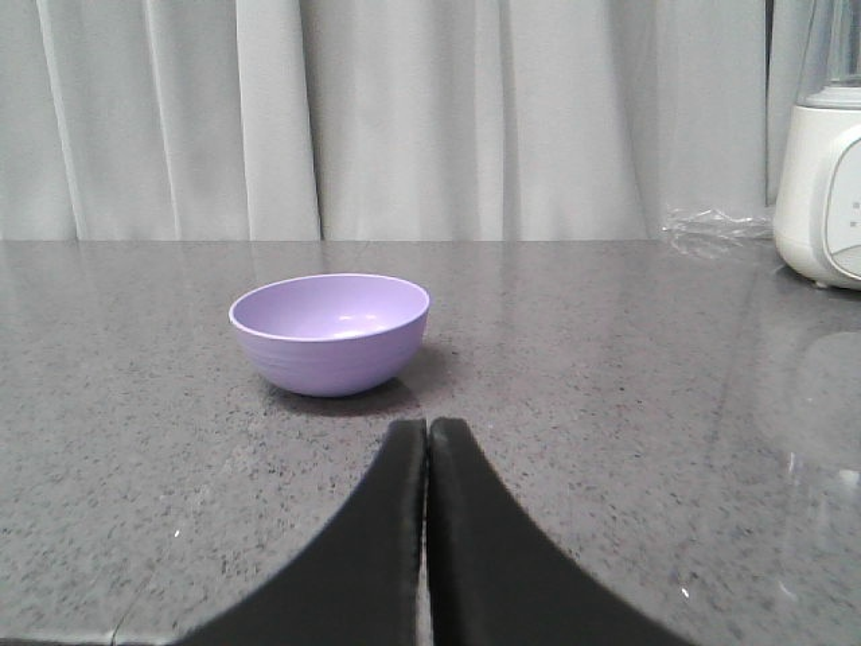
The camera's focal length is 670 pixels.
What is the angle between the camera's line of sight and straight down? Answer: 69°
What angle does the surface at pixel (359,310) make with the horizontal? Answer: 57°
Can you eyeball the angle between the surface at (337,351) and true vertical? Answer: 12°
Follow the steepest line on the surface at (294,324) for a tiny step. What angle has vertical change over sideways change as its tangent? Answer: 50°
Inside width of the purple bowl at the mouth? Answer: 126 mm
